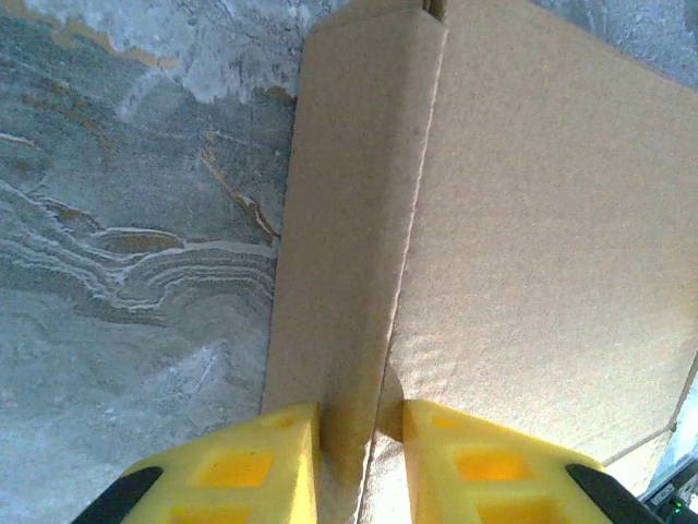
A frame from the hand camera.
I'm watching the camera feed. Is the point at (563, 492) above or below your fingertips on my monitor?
below
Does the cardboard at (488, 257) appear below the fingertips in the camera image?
no
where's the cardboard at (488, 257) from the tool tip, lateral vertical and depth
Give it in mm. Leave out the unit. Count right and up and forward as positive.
29, 30, 22
